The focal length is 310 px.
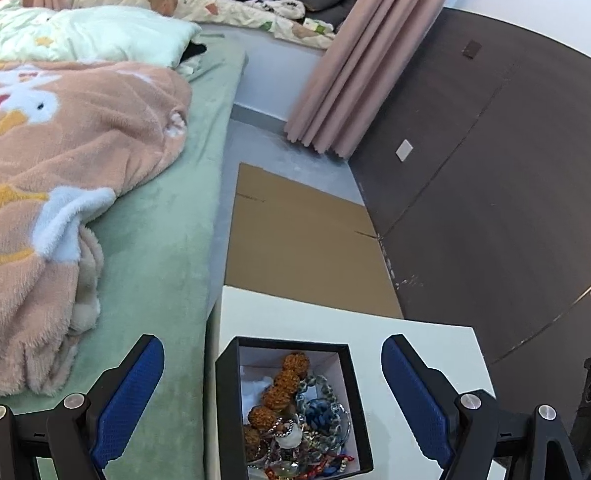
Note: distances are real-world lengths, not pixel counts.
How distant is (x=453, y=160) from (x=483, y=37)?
63.2 cm

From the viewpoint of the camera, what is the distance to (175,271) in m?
0.297

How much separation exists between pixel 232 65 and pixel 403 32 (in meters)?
0.942

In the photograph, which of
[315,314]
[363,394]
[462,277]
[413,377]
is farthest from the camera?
[462,277]

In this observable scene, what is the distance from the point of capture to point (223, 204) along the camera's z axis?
1096mm

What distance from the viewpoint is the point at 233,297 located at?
306mm

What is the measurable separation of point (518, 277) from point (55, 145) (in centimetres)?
102.6

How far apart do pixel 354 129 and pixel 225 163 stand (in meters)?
0.767

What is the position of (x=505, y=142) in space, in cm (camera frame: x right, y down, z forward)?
(72.4, -34.0, 82.3)

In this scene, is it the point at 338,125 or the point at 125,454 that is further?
the point at 338,125

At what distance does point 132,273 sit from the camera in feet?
0.883

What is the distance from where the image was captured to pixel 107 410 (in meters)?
0.060

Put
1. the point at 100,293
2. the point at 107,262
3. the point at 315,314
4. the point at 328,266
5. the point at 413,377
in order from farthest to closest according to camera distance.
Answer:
the point at 328,266
the point at 315,314
the point at 107,262
the point at 100,293
the point at 413,377

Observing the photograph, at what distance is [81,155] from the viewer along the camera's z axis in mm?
253

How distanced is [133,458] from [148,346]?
6.06 inches

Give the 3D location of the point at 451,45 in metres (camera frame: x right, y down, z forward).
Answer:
(0.773, -0.944, 1.116)

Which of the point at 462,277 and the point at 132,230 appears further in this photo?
the point at 462,277

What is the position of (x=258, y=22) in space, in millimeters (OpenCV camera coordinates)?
(-159, -1099, 1245)

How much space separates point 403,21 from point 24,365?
172.1cm

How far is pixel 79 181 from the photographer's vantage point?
24.1cm

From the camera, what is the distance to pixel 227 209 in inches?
42.73

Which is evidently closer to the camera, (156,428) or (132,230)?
(156,428)

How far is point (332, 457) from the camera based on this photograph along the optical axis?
0.667ft
